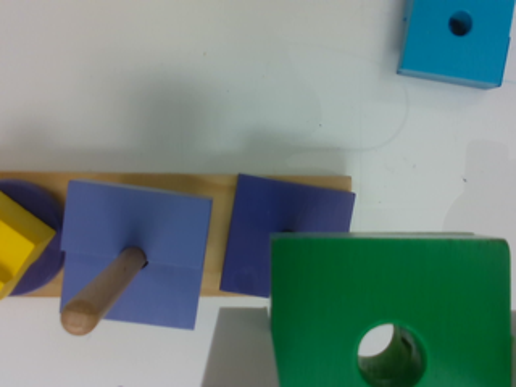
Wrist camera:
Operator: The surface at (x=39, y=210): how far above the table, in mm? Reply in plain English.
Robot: The surface at (x=39, y=210) is 40 mm above the table.
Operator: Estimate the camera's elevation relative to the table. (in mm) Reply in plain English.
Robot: The lens's height over the table is 354 mm.
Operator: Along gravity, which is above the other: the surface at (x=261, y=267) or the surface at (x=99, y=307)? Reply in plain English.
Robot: The one that's higher is the surface at (x=99, y=307).
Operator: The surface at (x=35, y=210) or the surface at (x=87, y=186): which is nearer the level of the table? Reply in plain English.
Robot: Of the surface at (x=35, y=210) and the surface at (x=87, y=186), the surface at (x=35, y=210) is lower.
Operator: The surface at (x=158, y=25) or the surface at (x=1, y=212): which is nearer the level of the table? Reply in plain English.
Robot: The one that's lower is the surface at (x=158, y=25).
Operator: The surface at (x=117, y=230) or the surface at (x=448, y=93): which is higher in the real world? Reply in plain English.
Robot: Of the surface at (x=117, y=230) and the surface at (x=448, y=93), the surface at (x=117, y=230) is higher.
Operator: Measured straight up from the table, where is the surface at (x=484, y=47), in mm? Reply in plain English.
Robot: Measured up from the table, the surface at (x=484, y=47) is at 26 mm.
